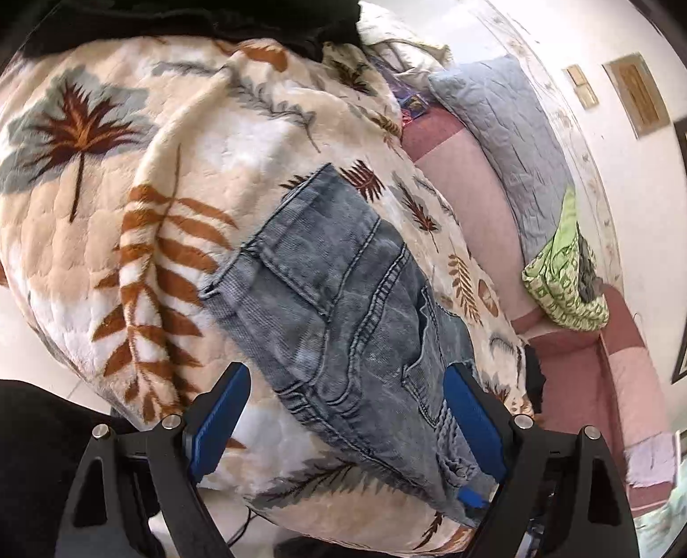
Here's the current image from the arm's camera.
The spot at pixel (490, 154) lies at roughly 0.60m from the camera.
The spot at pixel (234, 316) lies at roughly 0.12m from the camera.
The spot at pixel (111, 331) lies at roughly 0.10m from the camera.
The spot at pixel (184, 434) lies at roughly 0.06m from the camera.
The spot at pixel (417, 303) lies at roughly 0.24m from the camera.
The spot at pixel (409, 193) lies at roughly 0.47m from the camera.
